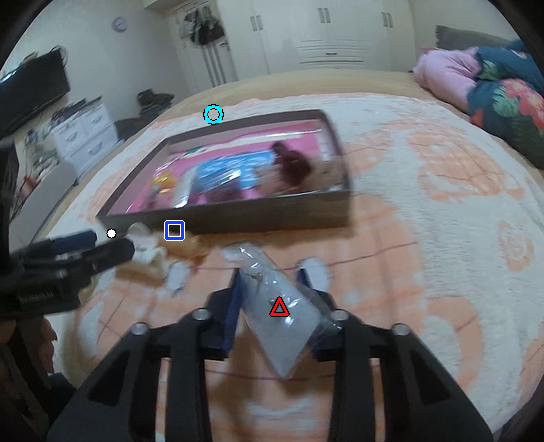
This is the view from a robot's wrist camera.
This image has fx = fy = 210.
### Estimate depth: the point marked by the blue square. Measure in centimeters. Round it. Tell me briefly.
Depth: 20 centimeters.

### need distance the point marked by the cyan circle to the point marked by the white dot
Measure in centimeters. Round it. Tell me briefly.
Roughly 47 centimeters.

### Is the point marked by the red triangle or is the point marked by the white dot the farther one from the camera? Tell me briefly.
The farther one is the point marked by the white dot.

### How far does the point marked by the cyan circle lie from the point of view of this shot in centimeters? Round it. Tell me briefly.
Somewhere near 55 centimeters.

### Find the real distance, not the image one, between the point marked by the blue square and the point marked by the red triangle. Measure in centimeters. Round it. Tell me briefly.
It comes to 15 centimeters.

